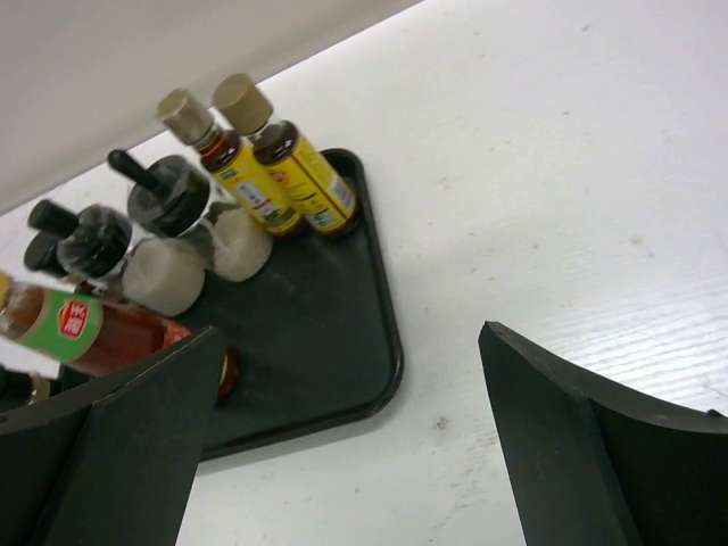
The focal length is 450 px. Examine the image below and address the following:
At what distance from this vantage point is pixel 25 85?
536 mm

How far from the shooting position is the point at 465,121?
1.256ft

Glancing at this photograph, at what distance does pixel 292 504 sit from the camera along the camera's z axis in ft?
1.003

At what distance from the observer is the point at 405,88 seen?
43.0cm

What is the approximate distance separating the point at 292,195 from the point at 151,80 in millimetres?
358

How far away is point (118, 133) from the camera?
616 millimetres

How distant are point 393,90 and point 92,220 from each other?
29.0 centimetres

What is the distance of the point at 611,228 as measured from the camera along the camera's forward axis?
29.5cm

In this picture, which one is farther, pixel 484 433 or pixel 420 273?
pixel 420 273

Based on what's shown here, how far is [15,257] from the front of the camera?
0.608 metres

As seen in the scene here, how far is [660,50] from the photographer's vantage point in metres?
0.335

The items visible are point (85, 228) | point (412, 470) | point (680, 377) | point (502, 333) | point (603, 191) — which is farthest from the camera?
point (85, 228)

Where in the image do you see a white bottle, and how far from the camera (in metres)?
(171, 256), 0.395 metres

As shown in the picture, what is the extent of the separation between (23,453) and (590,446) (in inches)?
3.48

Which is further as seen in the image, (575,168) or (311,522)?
(575,168)

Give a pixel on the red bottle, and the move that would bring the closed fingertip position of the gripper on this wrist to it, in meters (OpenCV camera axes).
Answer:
[97, 332], offset (-0.156, 0.014, 0.116)

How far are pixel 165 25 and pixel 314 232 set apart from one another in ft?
1.037

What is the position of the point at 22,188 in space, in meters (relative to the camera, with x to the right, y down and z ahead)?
(-0.529, -0.137, 0.680)

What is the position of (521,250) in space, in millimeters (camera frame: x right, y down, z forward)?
(109, -18, 314)
